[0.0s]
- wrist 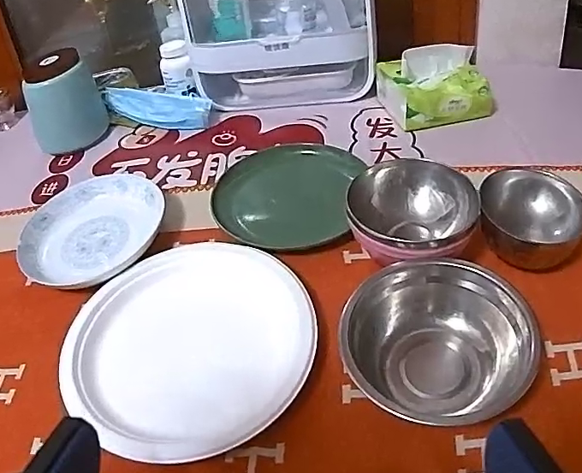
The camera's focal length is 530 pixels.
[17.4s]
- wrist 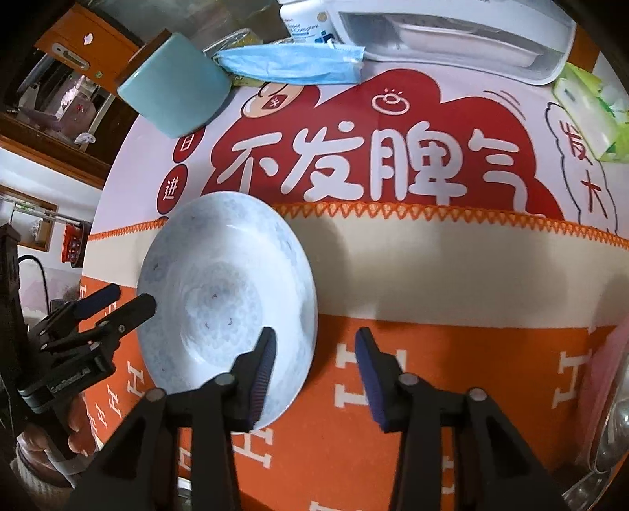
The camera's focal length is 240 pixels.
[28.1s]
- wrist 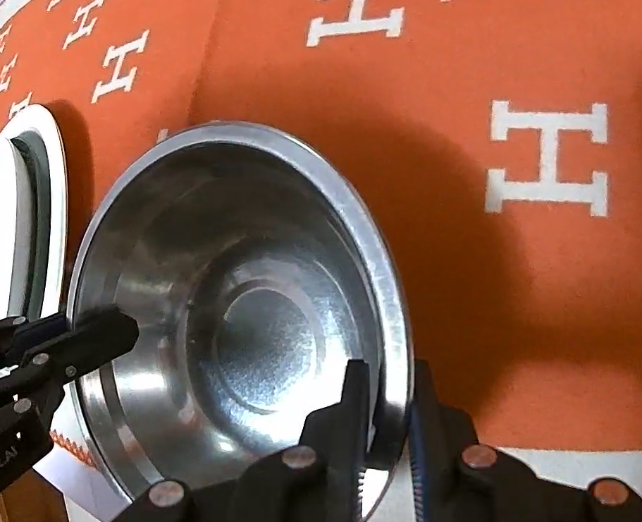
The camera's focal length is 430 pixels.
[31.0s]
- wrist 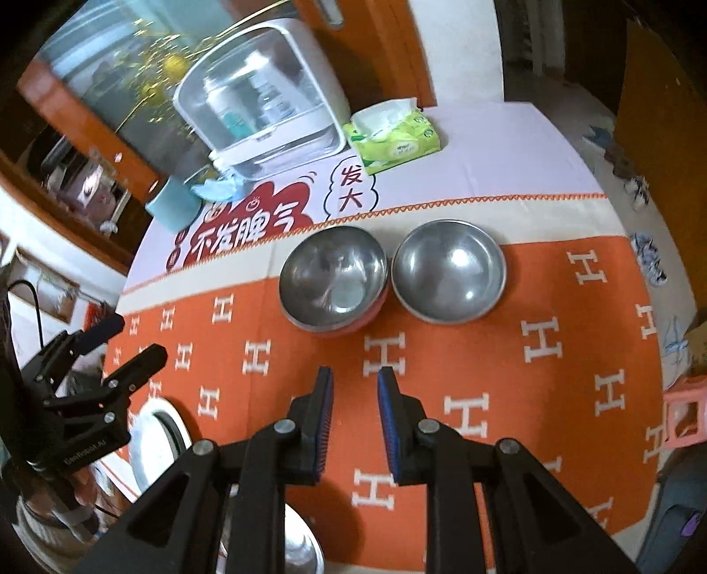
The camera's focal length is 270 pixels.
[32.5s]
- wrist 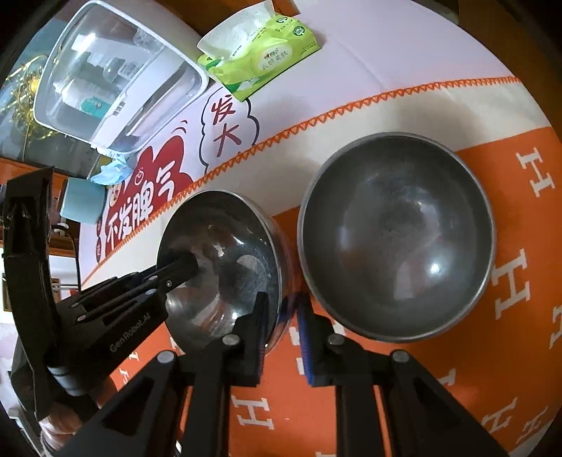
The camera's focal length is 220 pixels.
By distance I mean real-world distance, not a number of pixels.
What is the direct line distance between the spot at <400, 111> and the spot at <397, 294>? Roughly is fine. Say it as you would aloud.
sixteen centimetres
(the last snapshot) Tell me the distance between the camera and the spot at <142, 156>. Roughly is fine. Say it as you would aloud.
thirty-three centimetres
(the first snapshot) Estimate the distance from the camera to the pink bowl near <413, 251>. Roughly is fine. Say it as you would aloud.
forty-two centimetres
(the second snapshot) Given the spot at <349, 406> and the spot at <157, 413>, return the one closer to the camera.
the spot at <157, 413>
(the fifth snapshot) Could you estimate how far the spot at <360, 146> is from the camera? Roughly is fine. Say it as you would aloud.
ten centimetres
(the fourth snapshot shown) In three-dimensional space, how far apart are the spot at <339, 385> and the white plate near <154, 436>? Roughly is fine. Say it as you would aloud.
thirty-six centimetres
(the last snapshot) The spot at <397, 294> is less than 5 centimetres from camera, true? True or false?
false
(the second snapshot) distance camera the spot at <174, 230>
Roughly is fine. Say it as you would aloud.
eighteen centimetres
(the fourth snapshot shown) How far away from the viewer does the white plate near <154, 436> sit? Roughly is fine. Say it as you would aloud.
thirty-three centimetres
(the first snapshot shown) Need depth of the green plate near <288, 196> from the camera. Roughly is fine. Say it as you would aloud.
fifty-eight centimetres
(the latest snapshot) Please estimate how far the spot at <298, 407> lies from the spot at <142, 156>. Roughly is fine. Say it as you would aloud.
forty-six centimetres
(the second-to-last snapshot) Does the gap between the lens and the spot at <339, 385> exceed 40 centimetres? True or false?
false
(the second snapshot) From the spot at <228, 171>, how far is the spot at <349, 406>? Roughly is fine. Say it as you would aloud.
twenty-two centimetres
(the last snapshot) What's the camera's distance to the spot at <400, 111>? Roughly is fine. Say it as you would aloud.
fifteen centimetres
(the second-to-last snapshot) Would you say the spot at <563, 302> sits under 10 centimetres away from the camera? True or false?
false
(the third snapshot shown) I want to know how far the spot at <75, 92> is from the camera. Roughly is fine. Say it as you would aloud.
twenty-seven centimetres
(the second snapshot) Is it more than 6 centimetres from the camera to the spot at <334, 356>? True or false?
true
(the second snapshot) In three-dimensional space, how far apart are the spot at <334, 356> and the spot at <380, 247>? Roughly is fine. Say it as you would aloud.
eight centimetres
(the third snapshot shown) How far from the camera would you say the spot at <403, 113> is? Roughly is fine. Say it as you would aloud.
sixteen centimetres
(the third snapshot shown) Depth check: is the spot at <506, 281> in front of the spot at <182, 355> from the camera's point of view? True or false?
true
